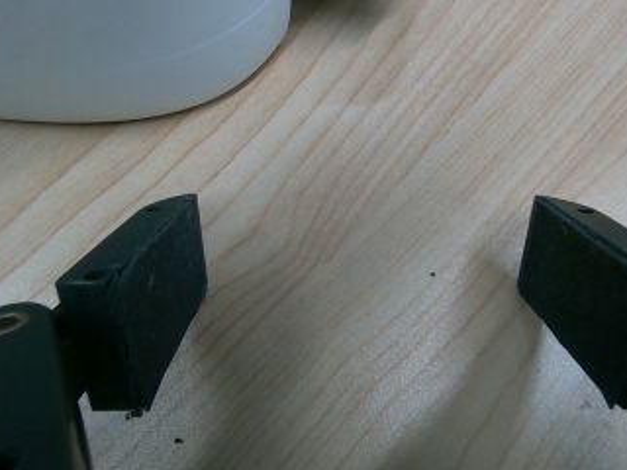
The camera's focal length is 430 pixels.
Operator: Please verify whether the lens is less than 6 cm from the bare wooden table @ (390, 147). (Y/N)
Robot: N
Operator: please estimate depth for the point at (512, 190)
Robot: 11.1 cm
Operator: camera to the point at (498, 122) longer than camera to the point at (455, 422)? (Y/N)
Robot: Y
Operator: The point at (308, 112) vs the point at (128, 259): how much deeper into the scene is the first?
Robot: 5.8 cm
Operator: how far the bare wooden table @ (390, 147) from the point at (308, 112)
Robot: 2.6 cm
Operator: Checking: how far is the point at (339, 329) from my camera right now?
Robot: 9.7 cm
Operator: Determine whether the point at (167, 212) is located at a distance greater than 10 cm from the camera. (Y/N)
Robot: N
